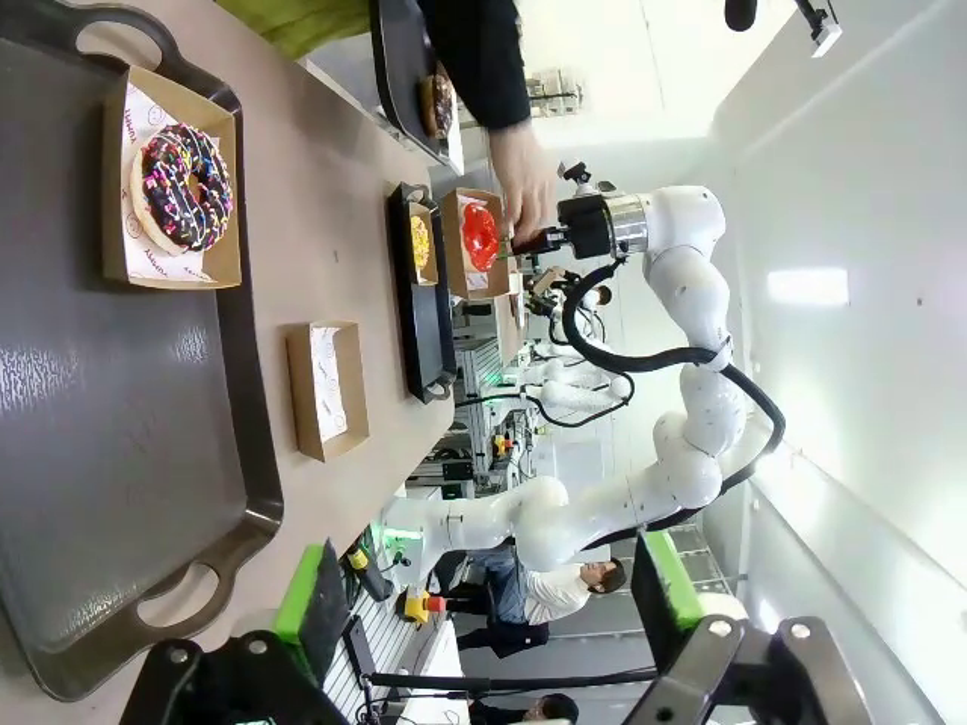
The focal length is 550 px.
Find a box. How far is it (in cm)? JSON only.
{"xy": [307, 376], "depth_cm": 52.3}
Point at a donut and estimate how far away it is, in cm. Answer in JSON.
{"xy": [183, 219], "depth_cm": 31.4}
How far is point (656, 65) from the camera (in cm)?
374.4
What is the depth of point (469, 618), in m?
3.512
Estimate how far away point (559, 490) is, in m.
1.119
